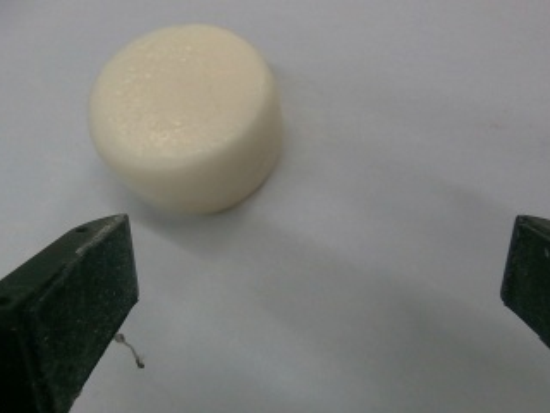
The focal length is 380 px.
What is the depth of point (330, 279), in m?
0.13
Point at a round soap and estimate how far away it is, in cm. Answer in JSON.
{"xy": [186, 110], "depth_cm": 11.7}
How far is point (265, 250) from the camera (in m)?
0.13
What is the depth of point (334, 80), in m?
0.16
